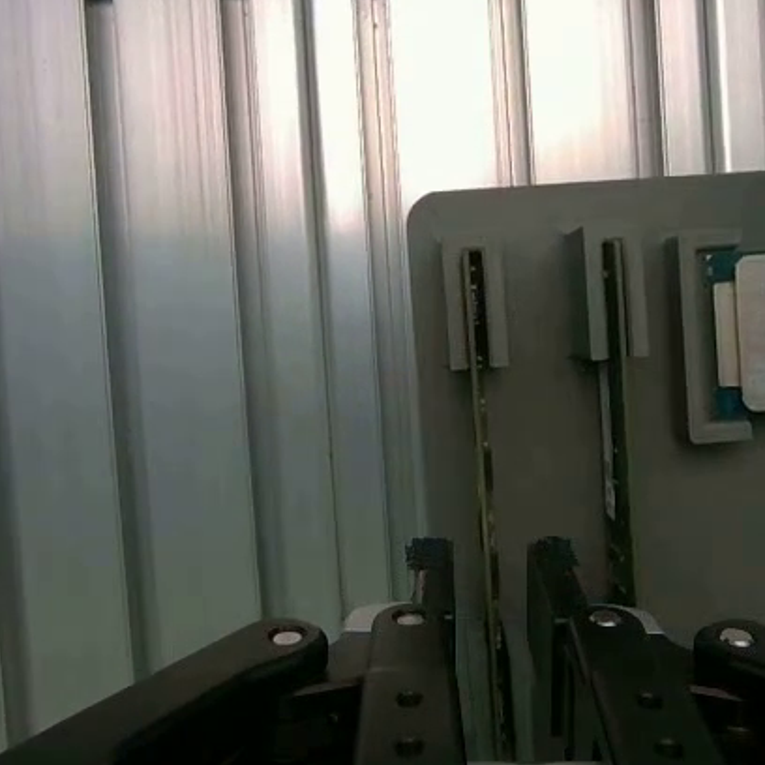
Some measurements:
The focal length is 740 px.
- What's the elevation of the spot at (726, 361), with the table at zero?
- Its height is 20 millimeters.
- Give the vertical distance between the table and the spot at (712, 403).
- Its height is 18 millimeters.
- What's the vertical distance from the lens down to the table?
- It's 219 millimeters up.
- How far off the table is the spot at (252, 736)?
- Its height is 128 millimeters.
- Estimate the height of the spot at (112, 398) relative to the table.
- Its height is 0 millimeters.
